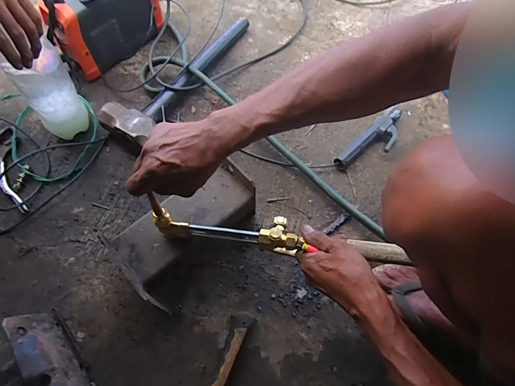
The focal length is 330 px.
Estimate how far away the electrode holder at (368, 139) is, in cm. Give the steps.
Opposite edges: (339, 170), (401, 110)
Physical size: about 17.5 cm
Size in pixels = sqrt((401 - 339)^2 + (170 - 110)^2) = 86 px
Distance from the camera = focal length * physical size / size in pixels = 330 * 17.5 / 86 = 67.2 cm
